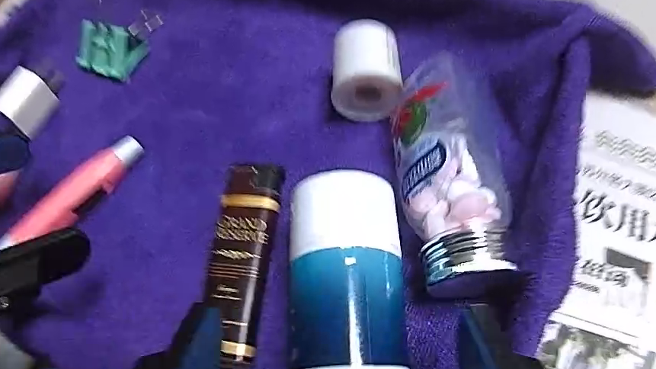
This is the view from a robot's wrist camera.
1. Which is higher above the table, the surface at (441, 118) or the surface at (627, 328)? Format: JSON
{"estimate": "surface at (441, 118)"}
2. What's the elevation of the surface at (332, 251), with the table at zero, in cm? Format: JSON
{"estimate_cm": 3.9}
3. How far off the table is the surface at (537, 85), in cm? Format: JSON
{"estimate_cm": 2.1}
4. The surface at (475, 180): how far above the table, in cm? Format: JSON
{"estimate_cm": 3.8}
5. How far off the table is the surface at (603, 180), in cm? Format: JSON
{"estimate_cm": 0.0}
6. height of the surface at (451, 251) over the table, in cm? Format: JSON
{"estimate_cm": 3.2}
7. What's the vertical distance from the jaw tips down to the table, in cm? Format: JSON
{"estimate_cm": 3.6}
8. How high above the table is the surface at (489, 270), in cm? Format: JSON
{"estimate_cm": 3.3}
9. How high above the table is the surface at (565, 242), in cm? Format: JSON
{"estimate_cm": 3.5}
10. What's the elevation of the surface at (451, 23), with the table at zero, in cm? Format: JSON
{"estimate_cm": 2.0}
